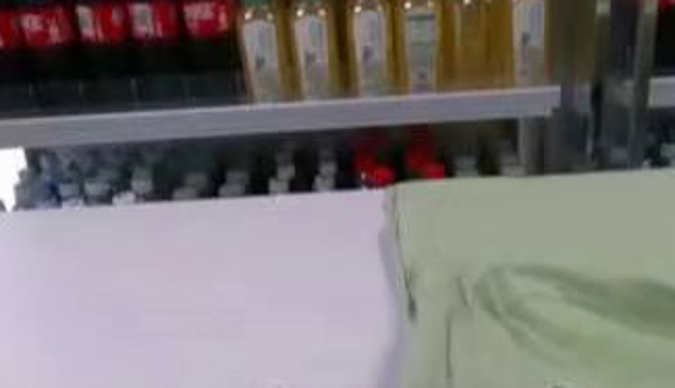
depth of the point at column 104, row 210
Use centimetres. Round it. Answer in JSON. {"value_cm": 44}
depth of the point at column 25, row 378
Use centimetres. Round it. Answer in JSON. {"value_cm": 28}
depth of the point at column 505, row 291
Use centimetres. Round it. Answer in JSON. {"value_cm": 30}
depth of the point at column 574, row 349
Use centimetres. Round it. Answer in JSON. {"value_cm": 27}
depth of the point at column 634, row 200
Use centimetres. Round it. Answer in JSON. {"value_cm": 40}
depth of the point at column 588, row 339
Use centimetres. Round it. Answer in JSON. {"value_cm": 27}
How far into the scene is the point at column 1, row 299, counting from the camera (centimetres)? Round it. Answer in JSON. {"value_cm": 35}
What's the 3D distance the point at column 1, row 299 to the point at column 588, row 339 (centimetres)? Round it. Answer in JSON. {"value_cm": 28}
